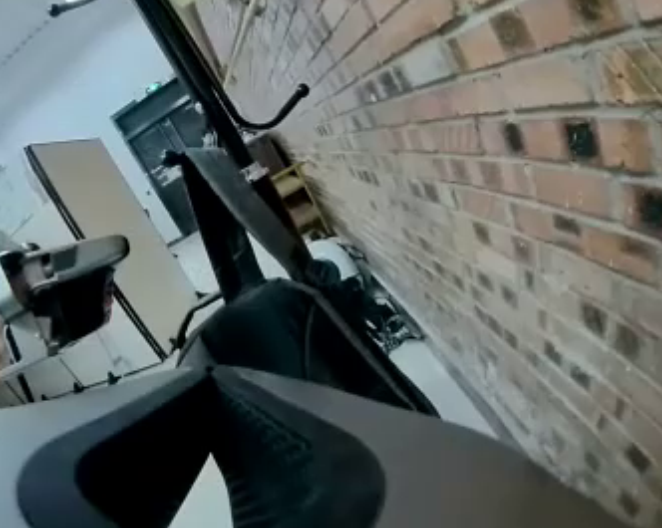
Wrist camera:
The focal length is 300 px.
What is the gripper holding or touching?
Possibly the black bag-like item; contact isn't clear.
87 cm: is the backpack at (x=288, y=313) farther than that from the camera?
No.
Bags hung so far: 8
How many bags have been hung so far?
8 bags
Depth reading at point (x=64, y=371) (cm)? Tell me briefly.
Point (x=64, y=371) has a depth from the camera of 179.2 cm.
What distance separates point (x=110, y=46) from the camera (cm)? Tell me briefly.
Point (x=110, y=46) has a depth from the camera of 360.4 cm.
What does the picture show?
A tilted view of a room with a brick wall on the right, a black bag-like item hanging by its strap from a dark stand, a beige panel and a dark door, with the gripper's fingers at the bottom.
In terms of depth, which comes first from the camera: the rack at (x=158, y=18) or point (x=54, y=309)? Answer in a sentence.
When the rack at (x=158, y=18) and point (x=54, y=309) are compared by distance to the camera, the closer is point (x=54, y=309).
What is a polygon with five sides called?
A polygon with five sides is called a pentagon.
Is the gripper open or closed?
Its fingertips look closed or nearly so.
